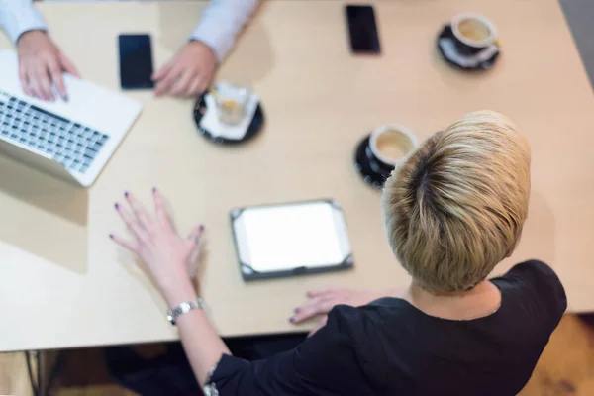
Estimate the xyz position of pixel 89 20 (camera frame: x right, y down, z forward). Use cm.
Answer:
(-42, -36, 111)

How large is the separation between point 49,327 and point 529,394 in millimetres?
1087

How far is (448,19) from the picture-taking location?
1.24 meters

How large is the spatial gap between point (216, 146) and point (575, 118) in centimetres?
75

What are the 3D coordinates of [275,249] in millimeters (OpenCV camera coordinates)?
(-36, 89, 945)

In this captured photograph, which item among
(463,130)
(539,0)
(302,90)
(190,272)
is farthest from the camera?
(539,0)

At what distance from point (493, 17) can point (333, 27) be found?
1.26 feet

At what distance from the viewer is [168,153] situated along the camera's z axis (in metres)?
1.01

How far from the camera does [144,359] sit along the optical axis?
1.07m

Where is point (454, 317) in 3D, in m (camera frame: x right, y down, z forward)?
(0.22, 0.17, 0.78)

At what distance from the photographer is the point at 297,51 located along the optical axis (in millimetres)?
1149

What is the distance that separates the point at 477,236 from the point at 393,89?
56cm

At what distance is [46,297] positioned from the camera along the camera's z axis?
0.87 m

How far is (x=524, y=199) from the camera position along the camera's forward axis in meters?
0.66

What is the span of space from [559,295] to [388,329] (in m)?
0.32

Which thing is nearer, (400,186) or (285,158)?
(400,186)

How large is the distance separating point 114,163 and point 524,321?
2.36 ft

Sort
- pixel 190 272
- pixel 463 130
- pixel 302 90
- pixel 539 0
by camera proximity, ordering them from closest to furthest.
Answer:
pixel 463 130, pixel 190 272, pixel 302 90, pixel 539 0

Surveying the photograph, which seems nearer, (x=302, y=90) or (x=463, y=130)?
(x=463, y=130)

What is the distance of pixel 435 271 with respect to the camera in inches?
28.2

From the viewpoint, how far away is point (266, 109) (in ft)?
3.54

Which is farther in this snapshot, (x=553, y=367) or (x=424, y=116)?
(x=553, y=367)

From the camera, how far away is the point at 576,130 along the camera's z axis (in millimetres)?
1146
